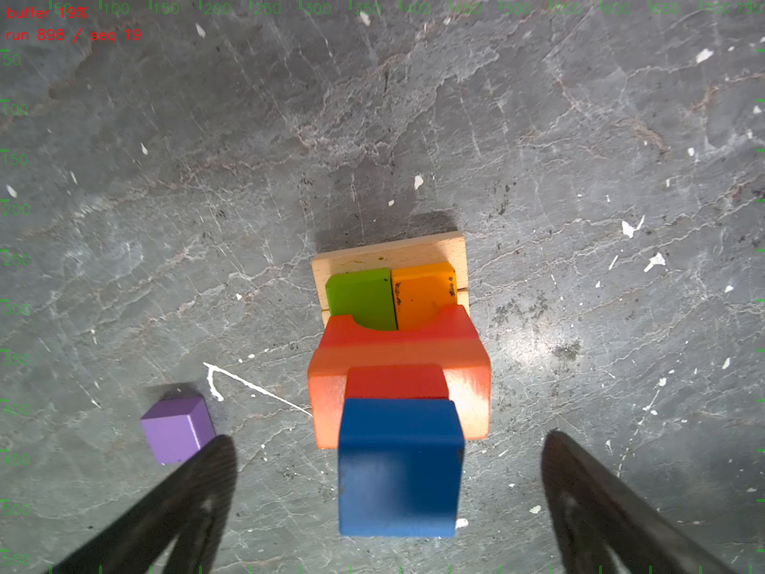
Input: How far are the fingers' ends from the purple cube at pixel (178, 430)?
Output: around 15.1 cm
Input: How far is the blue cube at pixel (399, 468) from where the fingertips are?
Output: around 2.0 cm
